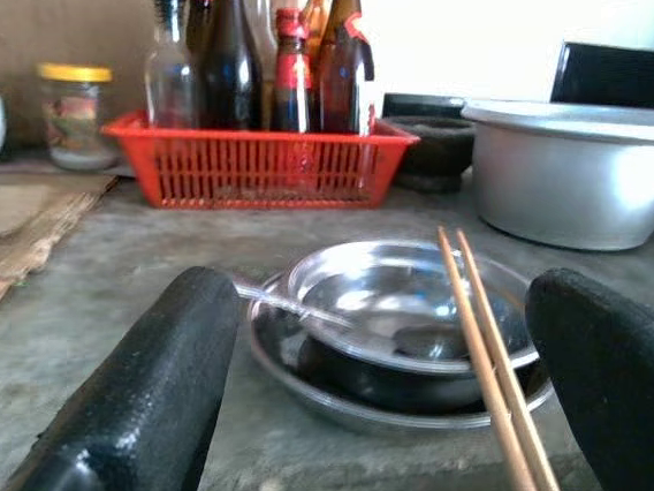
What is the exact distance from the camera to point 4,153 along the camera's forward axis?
62.1 cm

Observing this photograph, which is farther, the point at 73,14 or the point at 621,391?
the point at 73,14

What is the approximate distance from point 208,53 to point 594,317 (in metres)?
0.48

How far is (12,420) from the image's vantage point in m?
0.21

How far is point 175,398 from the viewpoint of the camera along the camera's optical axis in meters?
0.06

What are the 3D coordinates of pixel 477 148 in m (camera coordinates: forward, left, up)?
(0.494, -0.161, 0.104)

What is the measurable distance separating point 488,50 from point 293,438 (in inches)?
27.29

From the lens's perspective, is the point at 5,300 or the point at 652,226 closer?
the point at 5,300

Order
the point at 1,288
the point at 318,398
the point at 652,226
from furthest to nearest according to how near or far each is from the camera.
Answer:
the point at 652,226 → the point at 1,288 → the point at 318,398

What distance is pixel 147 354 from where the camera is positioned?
6.5 centimetres

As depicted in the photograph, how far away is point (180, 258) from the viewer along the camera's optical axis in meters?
0.38

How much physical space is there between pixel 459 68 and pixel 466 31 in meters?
0.05

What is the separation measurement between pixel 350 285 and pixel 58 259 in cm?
23.1

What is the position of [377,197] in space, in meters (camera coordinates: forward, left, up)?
(0.525, -0.057, 0.054)

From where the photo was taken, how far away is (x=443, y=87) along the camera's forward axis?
725 mm

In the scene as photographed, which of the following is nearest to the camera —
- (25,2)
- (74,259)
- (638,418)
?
(638,418)

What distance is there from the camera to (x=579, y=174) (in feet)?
1.34

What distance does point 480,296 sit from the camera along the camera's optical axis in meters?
0.23

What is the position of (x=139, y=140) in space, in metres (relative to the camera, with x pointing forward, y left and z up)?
(0.439, 0.173, 0.098)

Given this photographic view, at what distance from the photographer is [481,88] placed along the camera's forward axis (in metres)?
0.73

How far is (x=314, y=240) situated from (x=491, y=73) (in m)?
0.48

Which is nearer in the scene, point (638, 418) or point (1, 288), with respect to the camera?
point (638, 418)

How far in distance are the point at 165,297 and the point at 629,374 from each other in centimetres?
7.5
